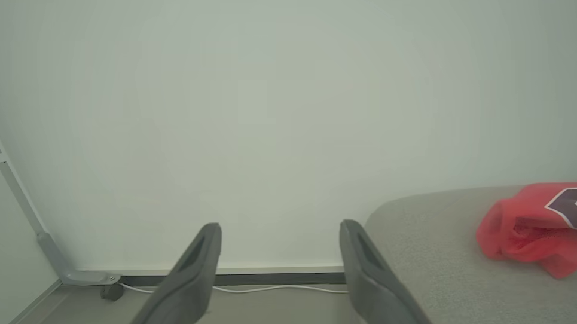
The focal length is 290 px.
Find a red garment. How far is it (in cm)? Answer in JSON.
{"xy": [553, 220], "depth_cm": 27.1}
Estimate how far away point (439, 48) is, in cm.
55.8
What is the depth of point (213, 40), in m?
0.615
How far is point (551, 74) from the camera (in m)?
0.545
